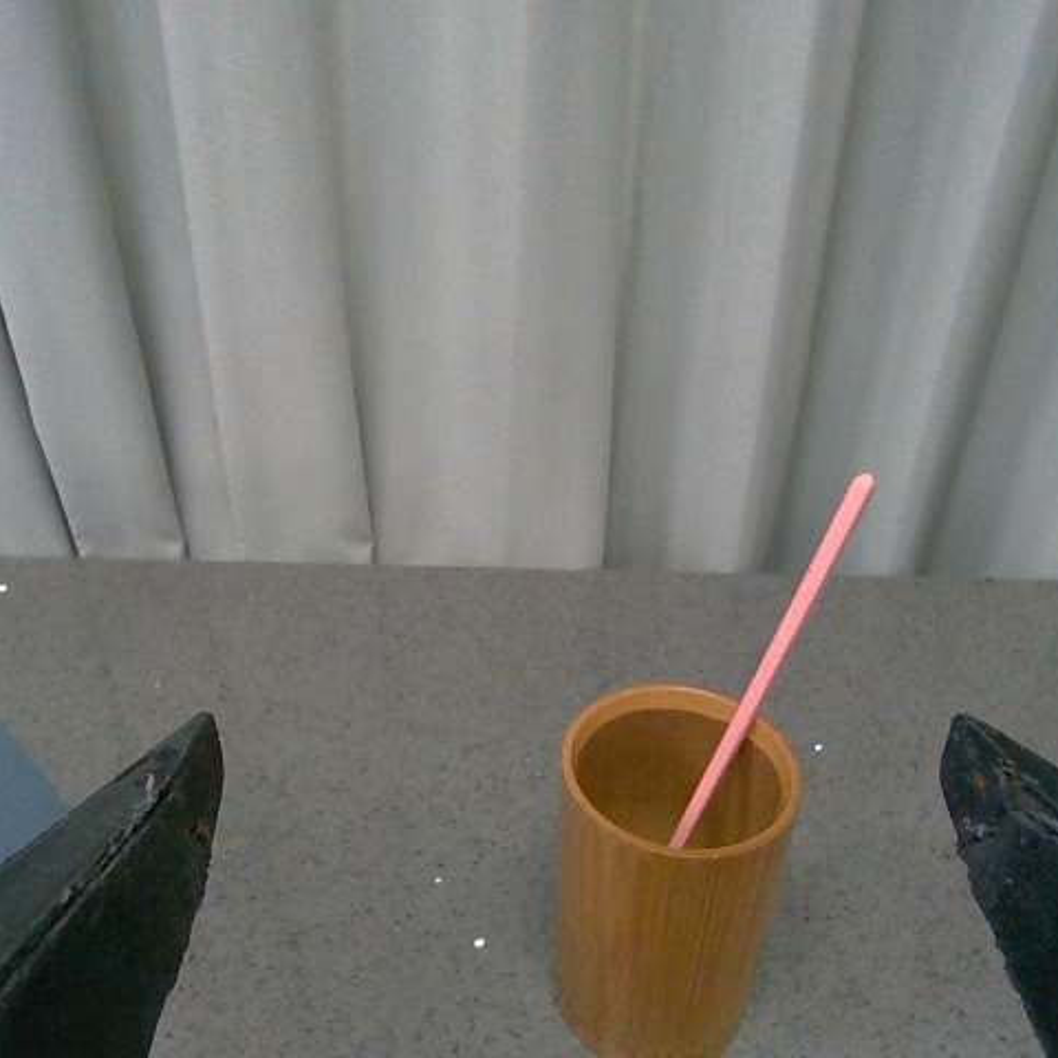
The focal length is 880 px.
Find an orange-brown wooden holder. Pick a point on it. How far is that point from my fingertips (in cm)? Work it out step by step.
Where the fingertips would meet: at (561, 737), depth ≈ 10.0 cm
Orange-brown wooden holder: at (660, 942), depth ≈ 29.8 cm
Forward = object depth - fingertip depth = 29.8 - 10.0 = 19.8 cm
Right of the fingertips ≈ 4.9 cm
Down from the fingertips ≈ 11.5 cm
Straight-line distance = sqrt(forward^2 + right^2 + down^2) = sqrt(19.8^2 + 4.9^2 + 11.5^2) = 23.4 cm
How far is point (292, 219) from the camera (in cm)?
51.8
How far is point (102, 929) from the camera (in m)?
0.075
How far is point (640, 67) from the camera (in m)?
0.507
